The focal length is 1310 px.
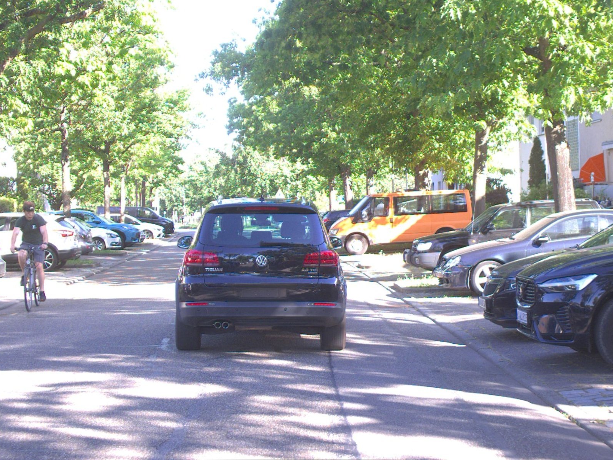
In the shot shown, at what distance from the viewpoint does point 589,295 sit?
38.6ft

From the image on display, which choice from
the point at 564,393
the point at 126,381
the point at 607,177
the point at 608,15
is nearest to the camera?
the point at 564,393

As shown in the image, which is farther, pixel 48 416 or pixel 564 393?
pixel 564 393

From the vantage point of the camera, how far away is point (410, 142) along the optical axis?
1815 inches

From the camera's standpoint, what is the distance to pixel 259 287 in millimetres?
12998

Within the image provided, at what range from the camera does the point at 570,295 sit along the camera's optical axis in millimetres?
11877

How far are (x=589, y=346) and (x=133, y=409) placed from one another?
13.8 feet

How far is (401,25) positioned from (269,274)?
20350 mm

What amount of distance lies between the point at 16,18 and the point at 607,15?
13775 mm

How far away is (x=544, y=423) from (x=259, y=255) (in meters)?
4.39

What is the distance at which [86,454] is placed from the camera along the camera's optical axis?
830 centimetres

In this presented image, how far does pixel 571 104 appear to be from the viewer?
2353cm

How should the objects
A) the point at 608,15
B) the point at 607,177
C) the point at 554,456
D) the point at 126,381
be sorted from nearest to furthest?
the point at 554,456
the point at 126,381
the point at 608,15
the point at 607,177

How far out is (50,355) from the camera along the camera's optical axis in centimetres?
1420

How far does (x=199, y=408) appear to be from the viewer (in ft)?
33.5

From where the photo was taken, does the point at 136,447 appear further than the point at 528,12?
No

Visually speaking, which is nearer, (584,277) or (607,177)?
(584,277)

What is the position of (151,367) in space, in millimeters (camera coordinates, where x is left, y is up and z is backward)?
(1518, -1336, -12849)

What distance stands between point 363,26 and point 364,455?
1109 inches

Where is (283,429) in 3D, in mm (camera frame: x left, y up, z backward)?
(162, -1373, -9118)

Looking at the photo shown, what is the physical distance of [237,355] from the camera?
1389 centimetres

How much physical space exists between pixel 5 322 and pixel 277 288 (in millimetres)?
7679

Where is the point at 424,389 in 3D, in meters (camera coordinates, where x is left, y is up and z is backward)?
(-1.02, -1.37, -11.31)
